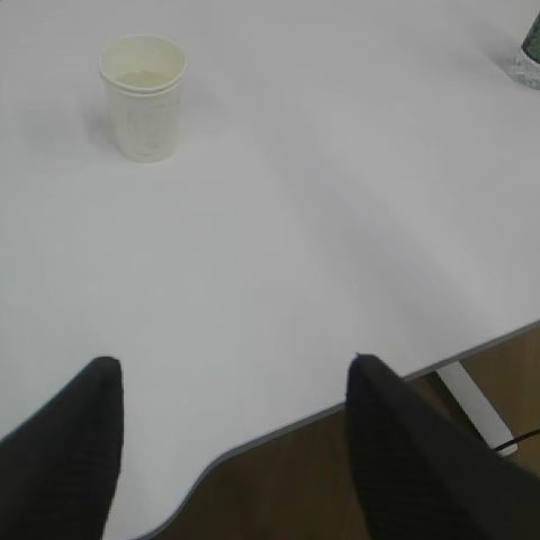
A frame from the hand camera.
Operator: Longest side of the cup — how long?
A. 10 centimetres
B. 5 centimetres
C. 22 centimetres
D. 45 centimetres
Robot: A
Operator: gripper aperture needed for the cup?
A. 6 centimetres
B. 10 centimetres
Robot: A
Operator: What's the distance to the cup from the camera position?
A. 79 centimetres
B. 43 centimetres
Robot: B
